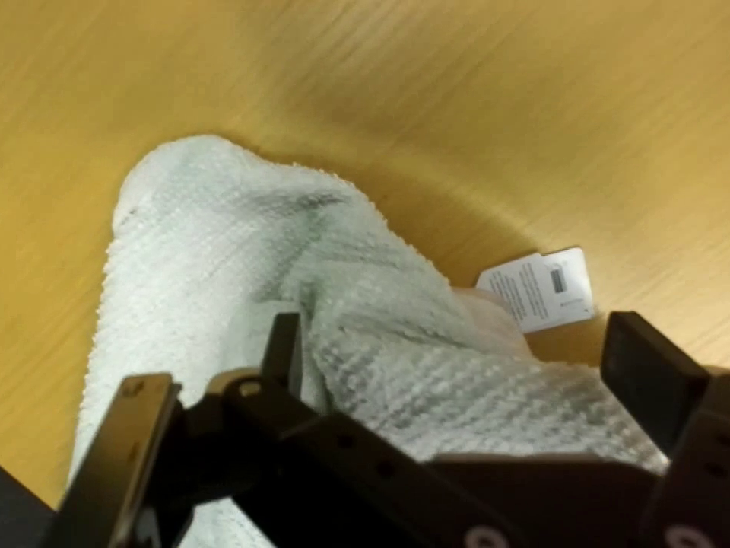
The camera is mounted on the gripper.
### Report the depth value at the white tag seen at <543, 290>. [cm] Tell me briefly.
Maybe 24.1 centimetres.

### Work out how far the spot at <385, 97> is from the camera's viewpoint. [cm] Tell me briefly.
Close to 22.4 centimetres.

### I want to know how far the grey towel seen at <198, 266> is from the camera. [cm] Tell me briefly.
About 23.9 centimetres.

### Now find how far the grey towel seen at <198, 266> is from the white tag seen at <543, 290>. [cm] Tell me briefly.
Roughly 14.9 centimetres in a straight line.

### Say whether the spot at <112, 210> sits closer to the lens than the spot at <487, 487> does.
No

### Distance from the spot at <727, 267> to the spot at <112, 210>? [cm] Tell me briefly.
It's about 26.4 centimetres.

